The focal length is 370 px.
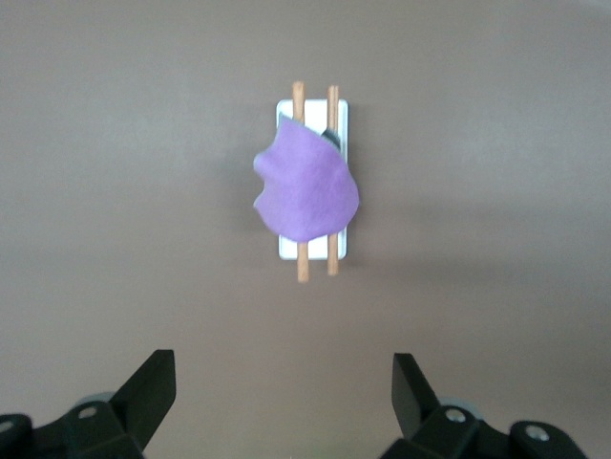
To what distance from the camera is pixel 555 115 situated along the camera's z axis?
0.555 metres

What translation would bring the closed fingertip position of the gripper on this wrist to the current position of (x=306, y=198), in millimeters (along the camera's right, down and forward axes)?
(8, -104, 279)

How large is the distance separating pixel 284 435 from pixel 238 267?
314 mm

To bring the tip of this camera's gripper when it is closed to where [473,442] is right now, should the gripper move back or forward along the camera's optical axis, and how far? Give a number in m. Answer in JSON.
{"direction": "back", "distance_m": 0.068}

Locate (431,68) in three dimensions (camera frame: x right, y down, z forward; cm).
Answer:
(18.3, -24.5, 54.6)

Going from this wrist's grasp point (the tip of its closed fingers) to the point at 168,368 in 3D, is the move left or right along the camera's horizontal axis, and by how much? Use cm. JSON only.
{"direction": "left", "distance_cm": 4.5}

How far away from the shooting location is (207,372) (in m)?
0.632

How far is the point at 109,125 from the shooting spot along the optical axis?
56.4 cm

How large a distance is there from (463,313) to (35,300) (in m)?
0.712

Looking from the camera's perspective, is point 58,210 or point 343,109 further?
point 58,210

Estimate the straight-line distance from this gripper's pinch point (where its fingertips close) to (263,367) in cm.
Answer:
49.8

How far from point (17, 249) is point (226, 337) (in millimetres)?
369

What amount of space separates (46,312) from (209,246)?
30.3cm

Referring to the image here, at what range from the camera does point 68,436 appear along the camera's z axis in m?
0.096

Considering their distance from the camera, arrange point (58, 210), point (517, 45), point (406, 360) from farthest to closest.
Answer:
point (58, 210) > point (517, 45) > point (406, 360)

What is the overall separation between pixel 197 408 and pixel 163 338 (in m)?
0.139

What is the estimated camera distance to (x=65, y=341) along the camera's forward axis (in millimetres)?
625

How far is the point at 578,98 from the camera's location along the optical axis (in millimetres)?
551

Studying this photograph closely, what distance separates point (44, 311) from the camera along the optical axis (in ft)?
2.019

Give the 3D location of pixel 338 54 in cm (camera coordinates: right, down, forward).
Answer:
(4.4, -26.5, 54.4)

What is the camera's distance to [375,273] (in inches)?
23.61

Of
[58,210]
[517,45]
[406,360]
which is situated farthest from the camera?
[58,210]

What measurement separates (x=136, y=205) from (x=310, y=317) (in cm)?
33.3

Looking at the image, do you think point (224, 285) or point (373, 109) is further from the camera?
point (224, 285)

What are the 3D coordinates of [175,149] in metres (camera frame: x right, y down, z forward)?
(-0.206, -0.129, 0.569)

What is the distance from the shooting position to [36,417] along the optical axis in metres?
0.649
